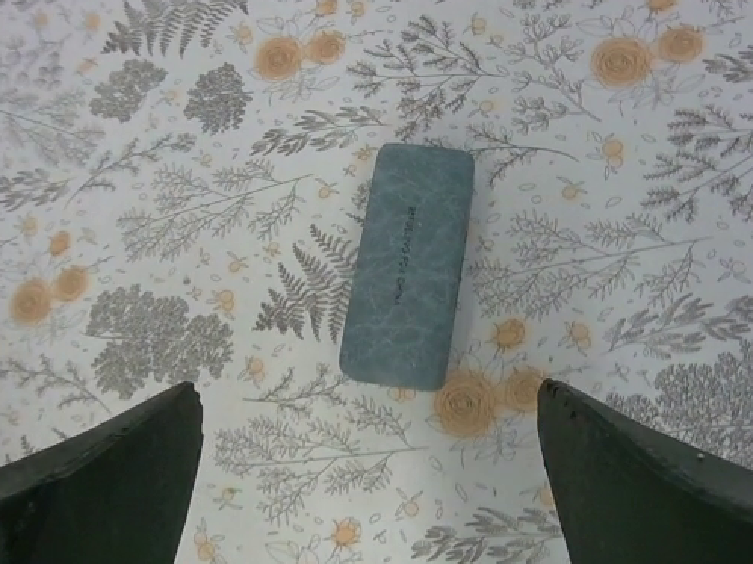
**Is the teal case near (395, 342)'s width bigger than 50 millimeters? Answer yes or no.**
Yes.

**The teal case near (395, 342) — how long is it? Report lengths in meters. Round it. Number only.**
0.16

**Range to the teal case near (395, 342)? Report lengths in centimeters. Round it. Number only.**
38

